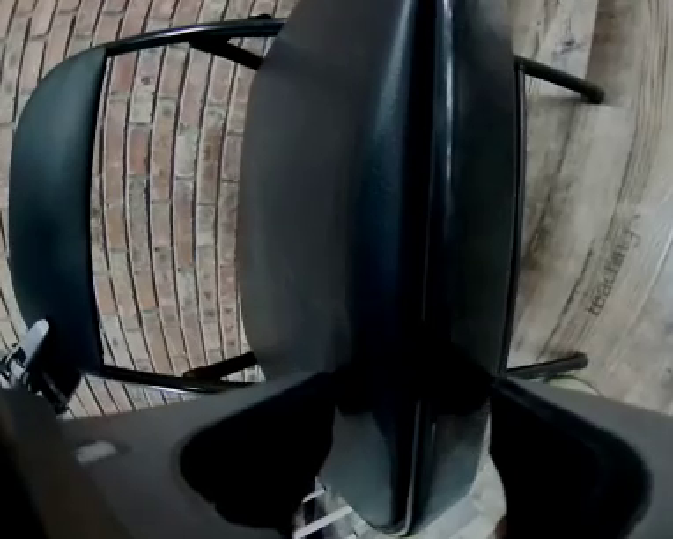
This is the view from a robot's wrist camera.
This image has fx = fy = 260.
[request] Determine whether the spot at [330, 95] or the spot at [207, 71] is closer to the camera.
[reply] The spot at [330, 95].
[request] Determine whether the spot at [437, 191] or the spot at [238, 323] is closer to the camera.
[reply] The spot at [437, 191].
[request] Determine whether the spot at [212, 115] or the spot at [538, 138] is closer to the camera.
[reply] The spot at [538, 138].
